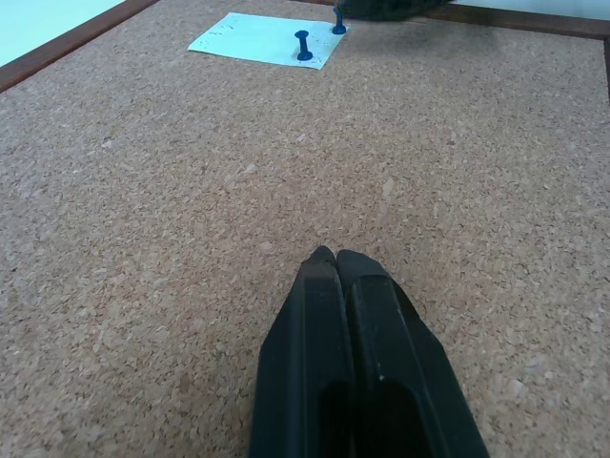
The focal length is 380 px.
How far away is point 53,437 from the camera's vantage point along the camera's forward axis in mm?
83

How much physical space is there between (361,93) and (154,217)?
0.337 ft

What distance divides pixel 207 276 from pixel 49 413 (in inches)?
1.91

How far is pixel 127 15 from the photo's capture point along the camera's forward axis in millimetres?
232

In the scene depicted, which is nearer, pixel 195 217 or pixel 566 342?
pixel 566 342

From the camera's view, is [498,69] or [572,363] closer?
[572,363]

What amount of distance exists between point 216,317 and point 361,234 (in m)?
0.049

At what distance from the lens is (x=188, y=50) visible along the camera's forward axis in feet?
0.656

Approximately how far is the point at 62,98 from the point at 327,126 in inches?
4.97

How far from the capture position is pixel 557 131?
5.68 inches

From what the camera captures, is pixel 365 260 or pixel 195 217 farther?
pixel 195 217

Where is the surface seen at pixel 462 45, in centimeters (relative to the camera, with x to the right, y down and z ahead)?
(8.1, -9.6, 19.1)

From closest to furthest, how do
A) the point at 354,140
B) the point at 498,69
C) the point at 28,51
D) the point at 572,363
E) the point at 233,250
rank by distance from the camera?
the point at 572,363 → the point at 233,250 → the point at 354,140 → the point at 498,69 → the point at 28,51

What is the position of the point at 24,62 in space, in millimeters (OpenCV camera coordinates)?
(-148, -89, 195)

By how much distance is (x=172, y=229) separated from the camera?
0.394 ft

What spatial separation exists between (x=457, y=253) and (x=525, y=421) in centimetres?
4.6

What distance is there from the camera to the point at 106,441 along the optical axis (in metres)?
0.083

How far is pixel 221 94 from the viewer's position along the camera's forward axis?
0.170m

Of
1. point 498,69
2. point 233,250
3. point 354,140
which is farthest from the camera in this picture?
point 498,69

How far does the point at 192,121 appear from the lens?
0.515 feet

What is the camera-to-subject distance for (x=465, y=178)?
0.425ft

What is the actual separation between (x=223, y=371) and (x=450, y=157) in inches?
4.15

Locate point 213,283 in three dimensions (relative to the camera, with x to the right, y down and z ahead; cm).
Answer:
(-2.6, 1.5, 10.7)
